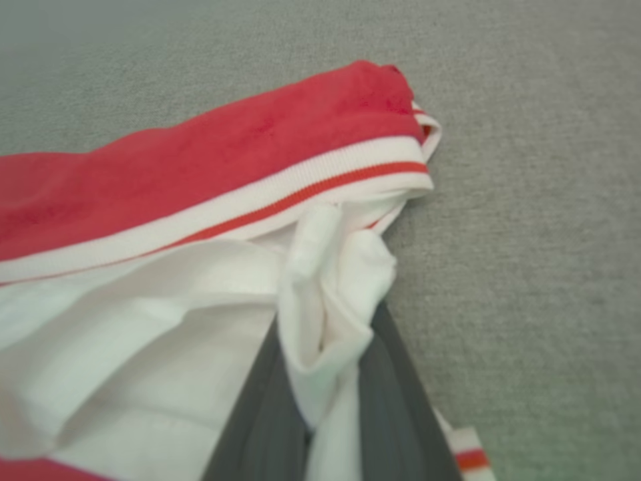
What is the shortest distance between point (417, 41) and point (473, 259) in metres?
0.11

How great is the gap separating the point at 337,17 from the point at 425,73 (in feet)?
0.25

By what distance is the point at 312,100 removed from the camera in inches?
4.25

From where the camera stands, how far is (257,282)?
91mm

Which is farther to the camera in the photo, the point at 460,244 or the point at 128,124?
the point at 128,124

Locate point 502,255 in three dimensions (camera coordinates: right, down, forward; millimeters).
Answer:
(51, 4, 88)

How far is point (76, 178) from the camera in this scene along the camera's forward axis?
0.11m

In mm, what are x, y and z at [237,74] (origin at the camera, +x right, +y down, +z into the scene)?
(-40, -81, 159)

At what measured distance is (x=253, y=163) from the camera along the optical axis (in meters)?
0.10

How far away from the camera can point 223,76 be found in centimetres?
16.1

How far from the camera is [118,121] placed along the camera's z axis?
15.9cm

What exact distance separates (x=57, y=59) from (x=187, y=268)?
0.804 ft

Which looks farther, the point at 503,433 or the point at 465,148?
the point at 465,148

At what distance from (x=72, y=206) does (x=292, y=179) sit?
78mm

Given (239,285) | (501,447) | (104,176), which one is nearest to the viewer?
(501,447)

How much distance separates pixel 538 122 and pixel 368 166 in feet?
0.22

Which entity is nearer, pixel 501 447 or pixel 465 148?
pixel 501 447

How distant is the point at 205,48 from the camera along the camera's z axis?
0.18 metres

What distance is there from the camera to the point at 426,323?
84 mm

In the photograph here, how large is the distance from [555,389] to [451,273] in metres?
0.04

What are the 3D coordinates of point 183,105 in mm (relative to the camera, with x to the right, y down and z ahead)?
(-64, -64, 155)

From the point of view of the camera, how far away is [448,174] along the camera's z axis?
0.344ft

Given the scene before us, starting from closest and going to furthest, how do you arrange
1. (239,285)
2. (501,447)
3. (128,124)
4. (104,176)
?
1. (501,447)
2. (239,285)
3. (104,176)
4. (128,124)
